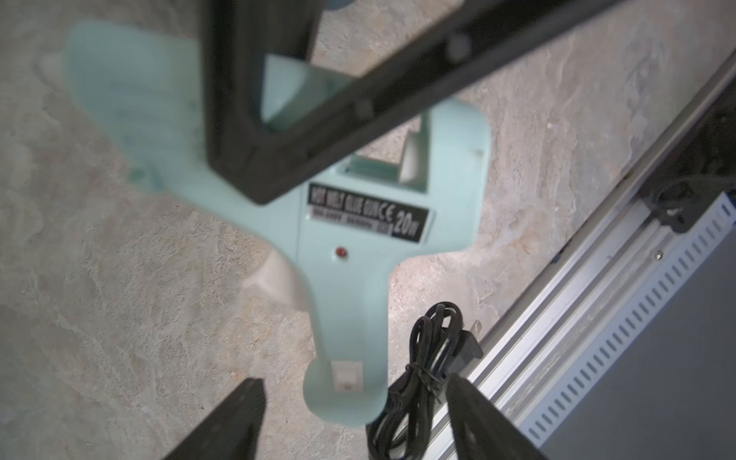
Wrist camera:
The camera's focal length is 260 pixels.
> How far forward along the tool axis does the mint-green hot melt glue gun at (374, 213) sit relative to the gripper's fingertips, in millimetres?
6 mm or so.
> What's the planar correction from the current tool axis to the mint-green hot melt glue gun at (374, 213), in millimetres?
Shift 5 mm to the right and 61 mm up.
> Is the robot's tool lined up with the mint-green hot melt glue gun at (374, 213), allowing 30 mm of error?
Nope.
